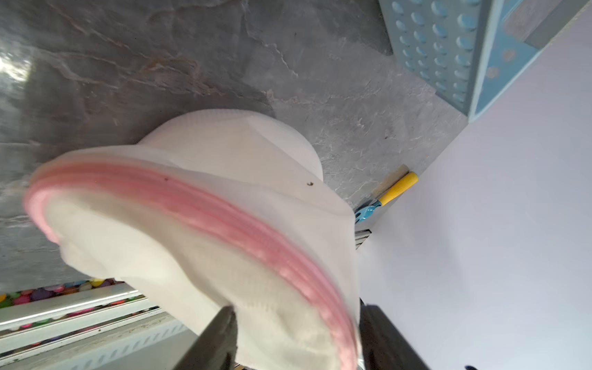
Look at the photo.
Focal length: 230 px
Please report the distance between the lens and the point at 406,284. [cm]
63.8 cm
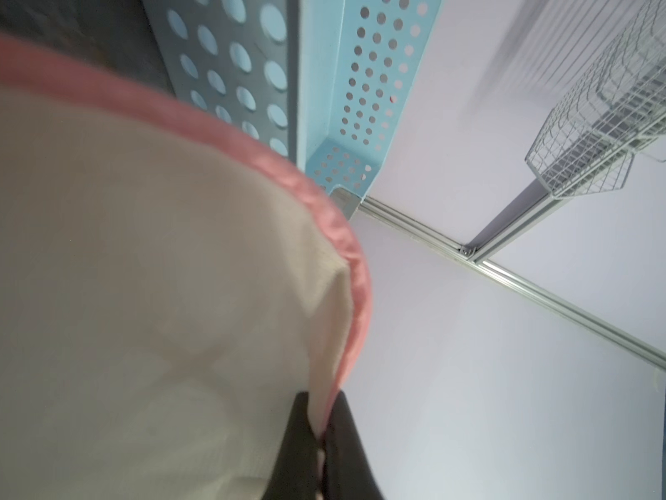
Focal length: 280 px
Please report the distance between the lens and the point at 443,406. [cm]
70.6 cm
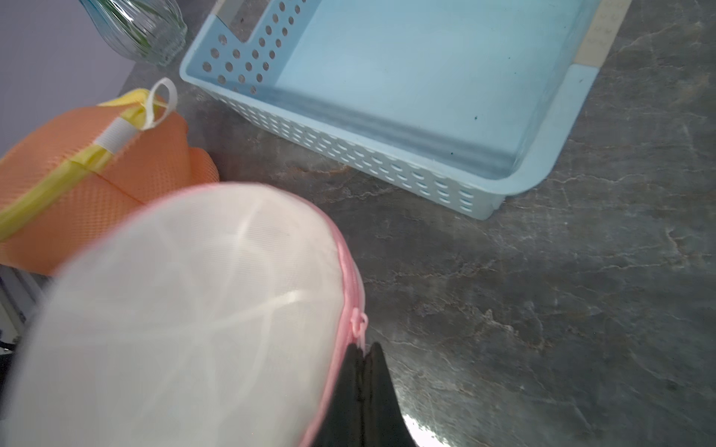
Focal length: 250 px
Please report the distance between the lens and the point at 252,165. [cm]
28.4 cm
